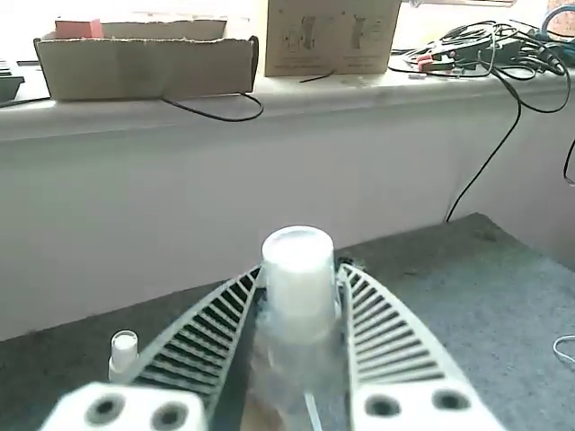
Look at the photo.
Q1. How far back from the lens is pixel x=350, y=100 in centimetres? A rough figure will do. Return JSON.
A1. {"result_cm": 51}

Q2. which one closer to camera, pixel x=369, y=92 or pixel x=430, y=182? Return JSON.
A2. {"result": "pixel x=369, y=92"}

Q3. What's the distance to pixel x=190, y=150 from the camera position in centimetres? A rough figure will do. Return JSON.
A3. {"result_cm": 47}

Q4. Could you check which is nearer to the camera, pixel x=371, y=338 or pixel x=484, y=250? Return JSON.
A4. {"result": "pixel x=371, y=338"}

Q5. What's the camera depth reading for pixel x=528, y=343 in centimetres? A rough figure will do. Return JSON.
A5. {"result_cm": 51}

